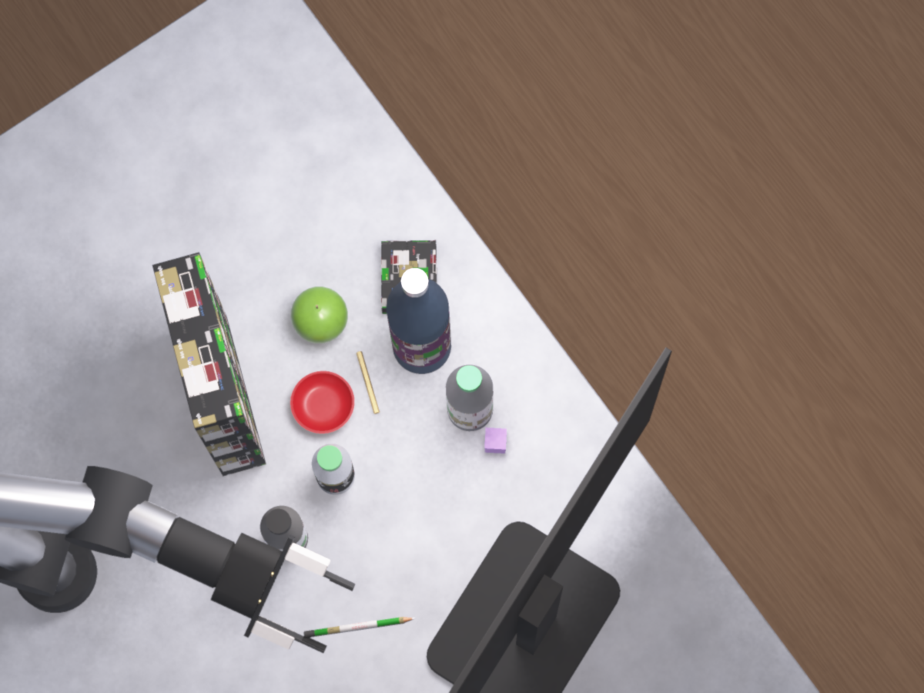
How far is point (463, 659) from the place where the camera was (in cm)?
279.0

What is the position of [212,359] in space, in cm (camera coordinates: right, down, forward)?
(-28.7, 1.5, 259.9)

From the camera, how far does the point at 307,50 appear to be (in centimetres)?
300.2

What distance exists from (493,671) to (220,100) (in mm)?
834

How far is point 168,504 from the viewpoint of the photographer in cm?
285.2

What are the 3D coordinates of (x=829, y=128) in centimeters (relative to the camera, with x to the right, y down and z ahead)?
(62.1, -36.8, 381.2)

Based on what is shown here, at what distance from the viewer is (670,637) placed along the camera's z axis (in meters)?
2.804

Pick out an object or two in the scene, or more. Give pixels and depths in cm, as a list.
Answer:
- pen (356, 627): 249.0 cm
- monitor (532, 614): 253.3 cm

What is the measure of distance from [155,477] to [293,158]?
1.502 feet

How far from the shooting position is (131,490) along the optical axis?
246.7 cm

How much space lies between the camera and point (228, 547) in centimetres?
247.5

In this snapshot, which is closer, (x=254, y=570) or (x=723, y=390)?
(x=254, y=570)

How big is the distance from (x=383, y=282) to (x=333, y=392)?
15.4cm

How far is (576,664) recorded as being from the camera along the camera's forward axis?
278.7 centimetres

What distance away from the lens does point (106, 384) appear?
2892 millimetres

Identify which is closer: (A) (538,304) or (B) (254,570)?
(B) (254,570)

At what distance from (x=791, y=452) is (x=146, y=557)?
148.7 centimetres

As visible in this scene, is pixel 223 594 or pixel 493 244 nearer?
pixel 223 594
